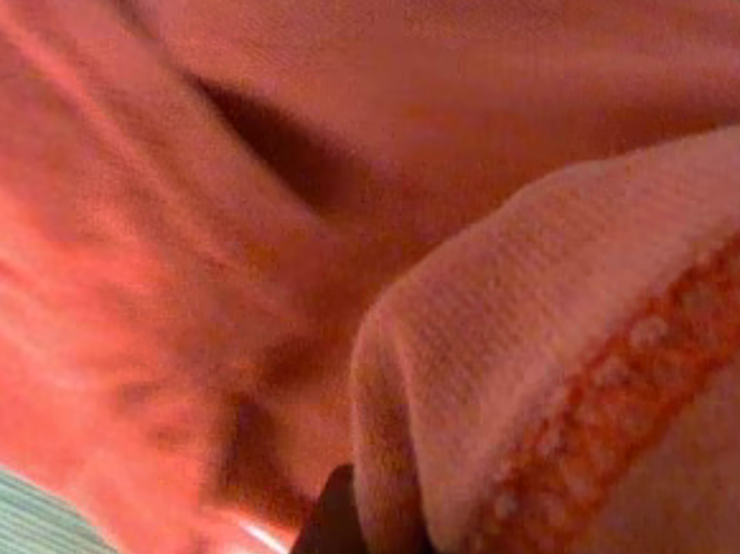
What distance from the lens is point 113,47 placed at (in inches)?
5.78

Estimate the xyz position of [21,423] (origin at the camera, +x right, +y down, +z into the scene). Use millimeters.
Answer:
(-75, 31, 182)

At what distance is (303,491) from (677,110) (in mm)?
102

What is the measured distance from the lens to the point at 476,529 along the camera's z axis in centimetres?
7.4

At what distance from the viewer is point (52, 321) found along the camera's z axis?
167 mm

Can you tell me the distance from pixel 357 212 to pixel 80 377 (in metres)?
0.07

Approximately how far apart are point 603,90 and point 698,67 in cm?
1.5

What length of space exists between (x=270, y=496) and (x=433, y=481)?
4.01 inches

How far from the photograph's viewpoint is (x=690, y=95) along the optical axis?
129mm

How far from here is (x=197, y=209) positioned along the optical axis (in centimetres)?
15.4

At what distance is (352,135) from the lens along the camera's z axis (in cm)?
14.3

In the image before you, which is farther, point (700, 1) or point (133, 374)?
point (133, 374)

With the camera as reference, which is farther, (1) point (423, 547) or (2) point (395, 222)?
(2) point (395, 222)

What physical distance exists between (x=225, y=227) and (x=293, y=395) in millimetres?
35

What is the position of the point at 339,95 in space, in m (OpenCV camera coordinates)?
(-0.005, -0.031, 0.141)

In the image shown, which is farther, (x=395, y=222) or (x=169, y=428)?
(x=169, y=428)

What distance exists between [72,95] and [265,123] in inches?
1.42

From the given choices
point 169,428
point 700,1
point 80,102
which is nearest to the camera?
point 700,1

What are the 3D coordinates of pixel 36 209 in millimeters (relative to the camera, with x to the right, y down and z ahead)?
(-63, -13, 158)

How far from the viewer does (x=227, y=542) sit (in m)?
0.18

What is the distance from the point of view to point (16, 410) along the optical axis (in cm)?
18.1

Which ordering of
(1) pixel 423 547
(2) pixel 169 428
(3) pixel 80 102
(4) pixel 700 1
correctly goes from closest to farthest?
(1) pixel 423 547
(4) pixel 700 1
(3) pixel 80 102
(2) pixel 169 428

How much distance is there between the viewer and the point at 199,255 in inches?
6.19
